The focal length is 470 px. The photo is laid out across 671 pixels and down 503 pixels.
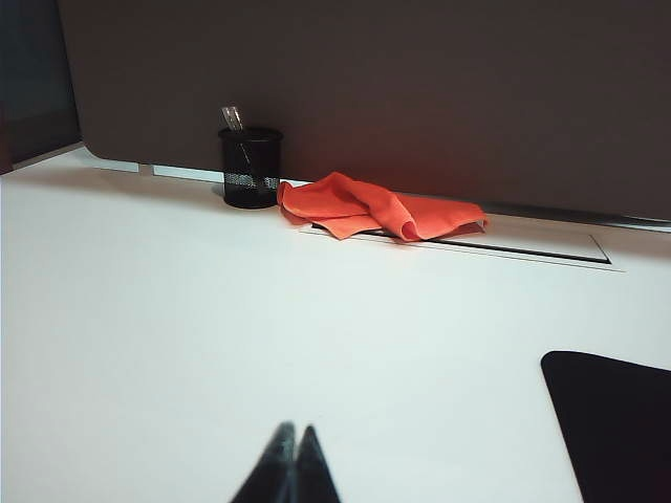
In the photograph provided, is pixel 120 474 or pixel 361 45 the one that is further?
pixel 361 45

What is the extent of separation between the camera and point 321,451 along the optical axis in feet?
0.998

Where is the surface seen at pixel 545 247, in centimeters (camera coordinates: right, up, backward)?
(25.8, 0.6, -61.4)

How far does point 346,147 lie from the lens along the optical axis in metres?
0.701

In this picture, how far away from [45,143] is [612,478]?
941 millimetres

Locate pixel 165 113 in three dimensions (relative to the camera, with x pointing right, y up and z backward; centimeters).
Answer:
(-27.4, 21.3, -73.0)

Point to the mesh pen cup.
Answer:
(250, 167)

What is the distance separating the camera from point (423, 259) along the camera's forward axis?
0.563 meters

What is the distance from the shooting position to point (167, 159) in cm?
76.8

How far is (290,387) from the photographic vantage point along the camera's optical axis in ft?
1.165

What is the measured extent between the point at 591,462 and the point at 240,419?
0.229 meters

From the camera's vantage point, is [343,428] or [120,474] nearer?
[120,474]

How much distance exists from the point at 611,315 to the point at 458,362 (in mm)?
187

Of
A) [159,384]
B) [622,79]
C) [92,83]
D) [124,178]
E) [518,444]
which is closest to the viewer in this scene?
[518,444]

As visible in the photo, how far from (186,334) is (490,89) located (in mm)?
485

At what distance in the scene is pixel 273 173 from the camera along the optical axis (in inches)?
27.08

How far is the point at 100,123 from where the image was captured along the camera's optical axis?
2.493 feet

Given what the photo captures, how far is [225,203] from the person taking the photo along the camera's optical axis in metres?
0.702
